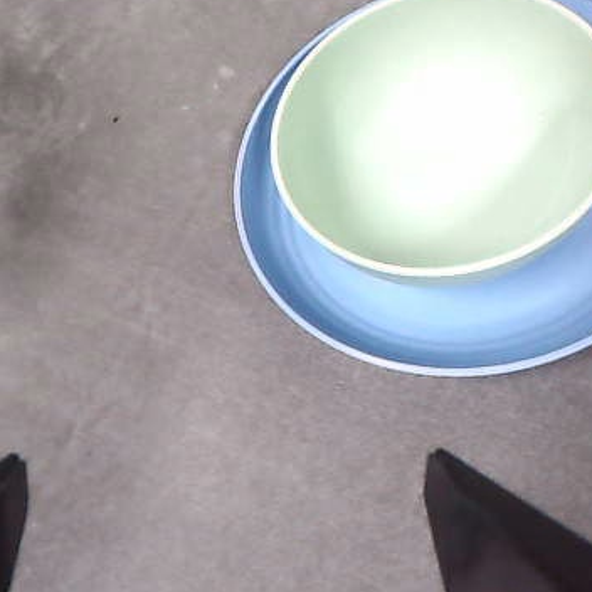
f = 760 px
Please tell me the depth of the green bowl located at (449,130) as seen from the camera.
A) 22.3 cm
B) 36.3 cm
B

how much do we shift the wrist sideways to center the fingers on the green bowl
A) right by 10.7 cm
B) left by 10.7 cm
A

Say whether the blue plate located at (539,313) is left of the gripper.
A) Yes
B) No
B

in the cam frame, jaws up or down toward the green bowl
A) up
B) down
A

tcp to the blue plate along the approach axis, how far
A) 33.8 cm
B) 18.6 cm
B

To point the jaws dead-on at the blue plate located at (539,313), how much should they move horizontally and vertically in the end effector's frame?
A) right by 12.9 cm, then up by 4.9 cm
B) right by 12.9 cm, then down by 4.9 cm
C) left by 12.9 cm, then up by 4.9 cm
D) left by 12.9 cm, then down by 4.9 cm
B

